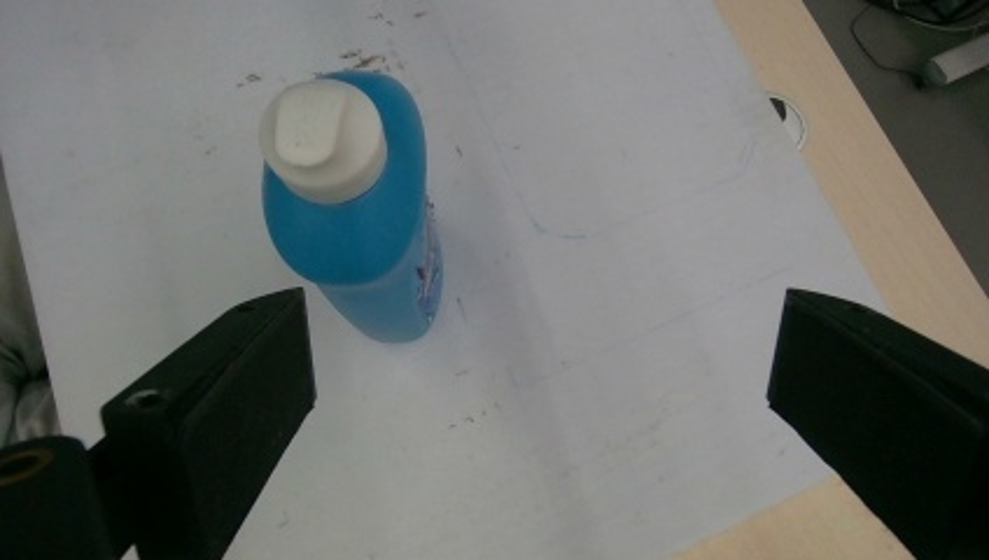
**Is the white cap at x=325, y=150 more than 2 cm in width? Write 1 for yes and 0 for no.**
1

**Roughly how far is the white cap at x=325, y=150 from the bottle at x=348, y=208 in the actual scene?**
That's roughly 2.7 cm.

